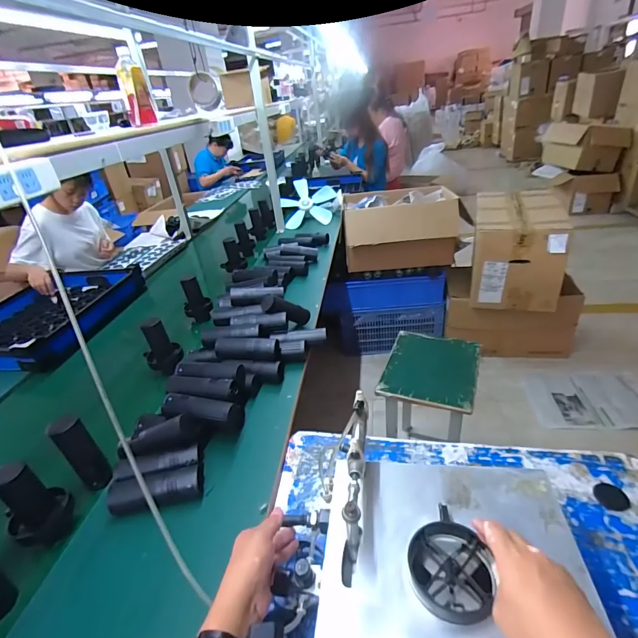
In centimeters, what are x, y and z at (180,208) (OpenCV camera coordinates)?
(-77.5, -62.2, 212.9)

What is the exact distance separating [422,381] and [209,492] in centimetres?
62.9

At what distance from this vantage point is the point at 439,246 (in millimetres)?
1945

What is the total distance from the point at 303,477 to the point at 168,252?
5.255 ft

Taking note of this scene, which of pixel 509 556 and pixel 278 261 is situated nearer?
pixel 509 556

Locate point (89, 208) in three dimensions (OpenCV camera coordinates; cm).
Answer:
(-121.9, -58.8, 202.1)

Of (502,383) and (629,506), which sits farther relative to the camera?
(502,383)

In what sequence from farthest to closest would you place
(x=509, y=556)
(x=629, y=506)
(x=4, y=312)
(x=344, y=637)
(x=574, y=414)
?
1. (x=574, y=414)
2. (x=4, y=312)
3. (x=629, y=506)
4. (x=344, y=637)
5. (x=509, y=556)

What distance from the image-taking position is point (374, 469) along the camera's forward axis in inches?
22.83

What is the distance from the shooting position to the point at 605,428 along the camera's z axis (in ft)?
5.488

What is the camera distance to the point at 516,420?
5.799 ft

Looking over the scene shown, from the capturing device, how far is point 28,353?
1.180 m

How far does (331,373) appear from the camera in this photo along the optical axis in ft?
7.021

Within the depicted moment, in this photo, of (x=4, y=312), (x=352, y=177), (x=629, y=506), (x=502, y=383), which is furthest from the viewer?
(x=352, y=177)

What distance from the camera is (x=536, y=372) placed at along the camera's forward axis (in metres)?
1.957

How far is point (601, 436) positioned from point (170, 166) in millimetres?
2499

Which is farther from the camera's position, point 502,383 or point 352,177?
point 352,177

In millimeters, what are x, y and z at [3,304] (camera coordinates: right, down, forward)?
(-1320, -60, 1587)

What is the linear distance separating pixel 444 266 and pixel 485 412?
76.0cm

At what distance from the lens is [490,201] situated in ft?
6.643

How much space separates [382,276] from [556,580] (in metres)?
1.800

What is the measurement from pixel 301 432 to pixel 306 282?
793 mm

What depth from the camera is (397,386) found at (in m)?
1.071
